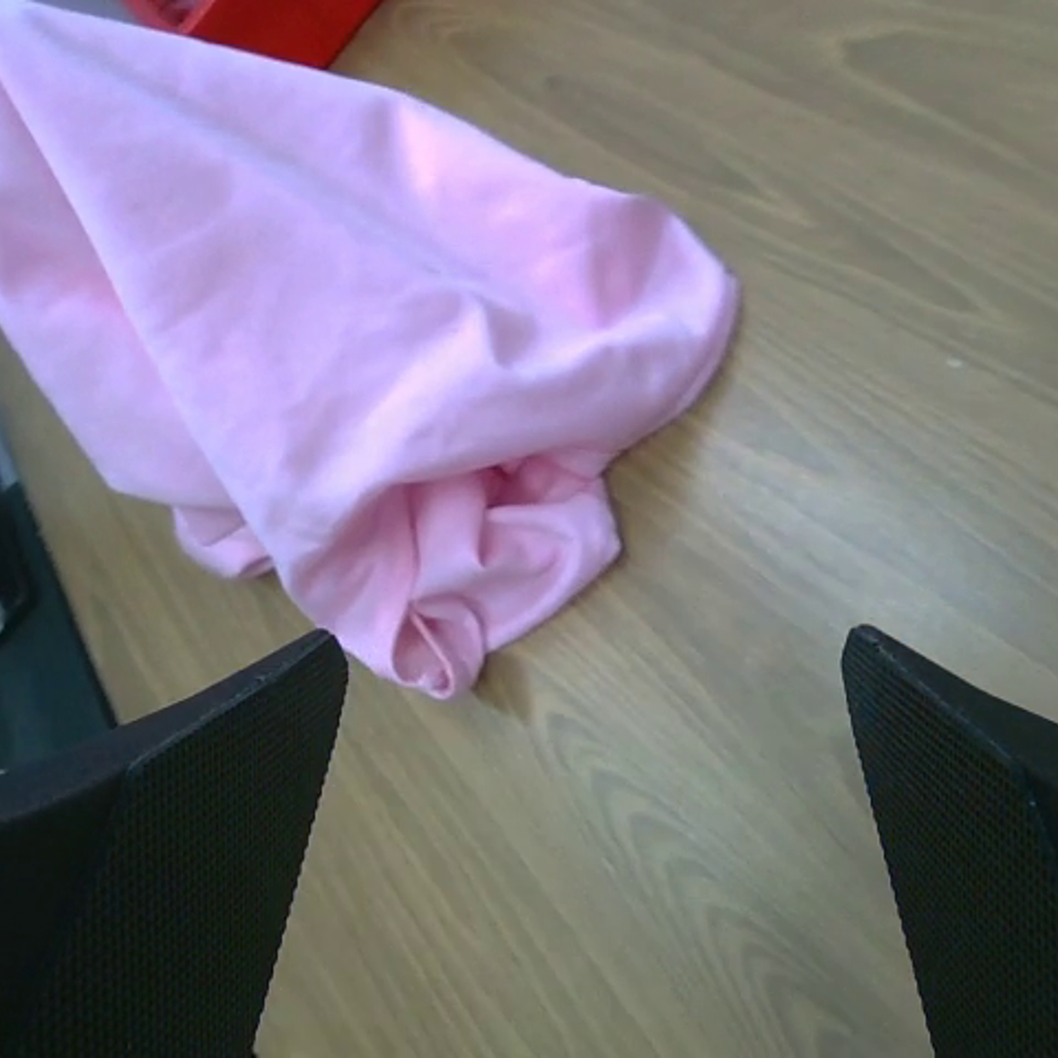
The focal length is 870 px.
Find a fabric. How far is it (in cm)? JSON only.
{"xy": [325, 325], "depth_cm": 27.9}
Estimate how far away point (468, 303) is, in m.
0.293
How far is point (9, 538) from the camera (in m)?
0.541
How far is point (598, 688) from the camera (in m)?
0.318
